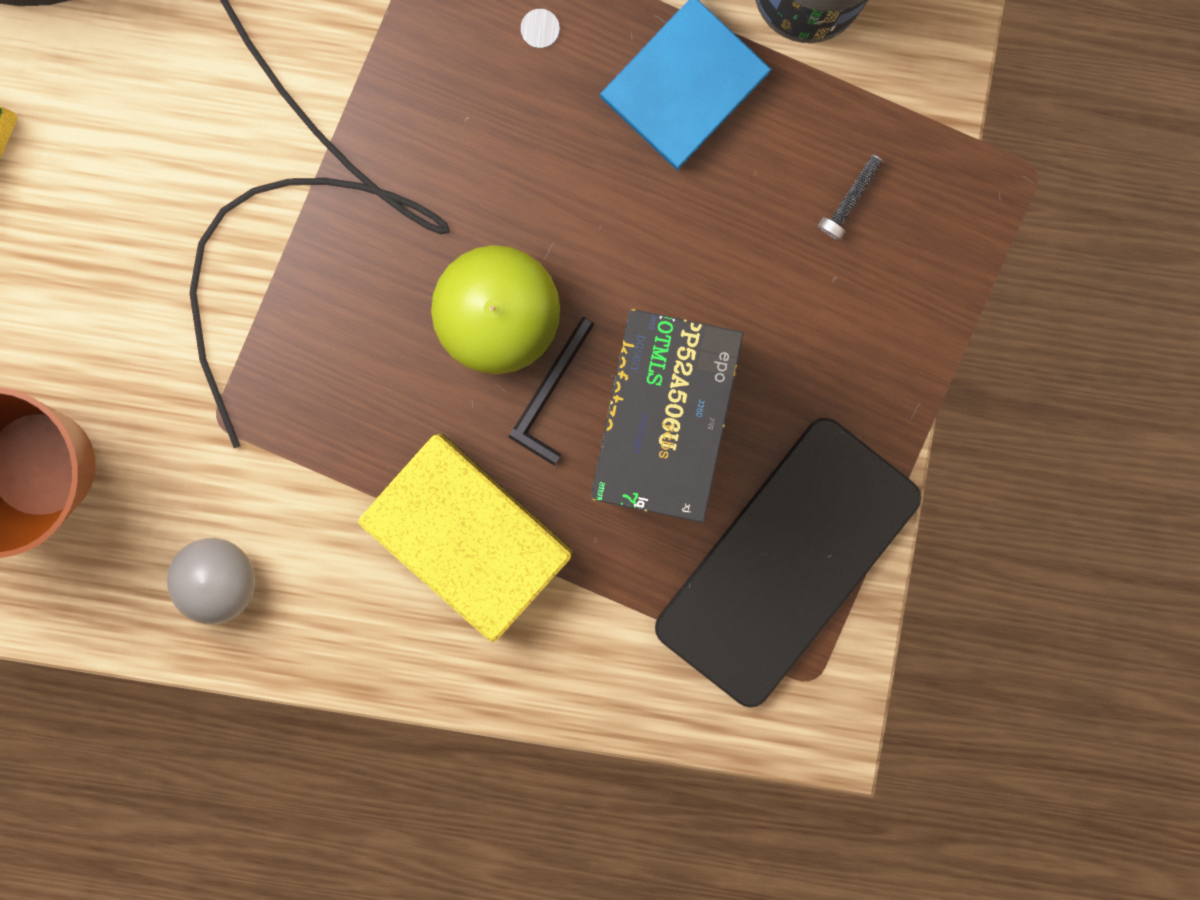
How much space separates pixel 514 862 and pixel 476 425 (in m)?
0.81

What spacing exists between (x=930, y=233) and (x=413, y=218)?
0.29 m

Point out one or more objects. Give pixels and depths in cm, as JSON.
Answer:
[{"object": "box", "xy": [685, 83], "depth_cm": 127.2}, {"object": "hex key", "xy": [546, 392], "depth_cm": 129.2}]

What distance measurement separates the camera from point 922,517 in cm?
200.4

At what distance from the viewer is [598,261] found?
129.6 cm

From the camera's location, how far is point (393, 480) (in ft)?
4.15

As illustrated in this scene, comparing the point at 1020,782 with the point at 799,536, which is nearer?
the point at 799,536

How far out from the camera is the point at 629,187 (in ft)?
4.25

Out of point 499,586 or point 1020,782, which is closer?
point 499,586

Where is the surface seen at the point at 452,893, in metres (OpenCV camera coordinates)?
(-0.130, 0.390, 2.018)

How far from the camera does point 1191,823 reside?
2013 mm

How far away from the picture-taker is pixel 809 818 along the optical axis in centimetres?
201.5

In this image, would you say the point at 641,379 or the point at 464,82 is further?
the point at 464,82

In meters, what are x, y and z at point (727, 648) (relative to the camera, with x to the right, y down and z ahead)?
(0.072, 0.112, 1.295)

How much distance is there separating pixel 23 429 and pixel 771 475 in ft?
1.39

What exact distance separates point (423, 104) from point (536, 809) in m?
0.89

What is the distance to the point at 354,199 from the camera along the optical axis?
1.29 m

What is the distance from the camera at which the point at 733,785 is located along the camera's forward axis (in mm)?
2014
